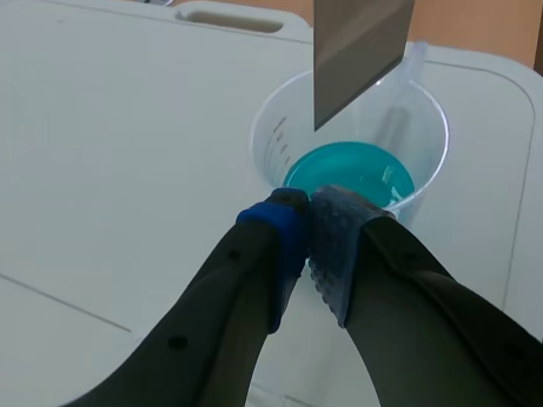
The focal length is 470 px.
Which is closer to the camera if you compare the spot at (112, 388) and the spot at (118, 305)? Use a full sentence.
Of the spot at (112, 388) and the spot at (118, 305), the lower depth value goes to the spot at (112, 388).
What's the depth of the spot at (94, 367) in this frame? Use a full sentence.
The distance between the lens and the spot at (94, 367) is 27.6 cm.
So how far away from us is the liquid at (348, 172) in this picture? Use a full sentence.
In this image, the depth of the liquid at (348, 172) is roughly 28.8 cm.
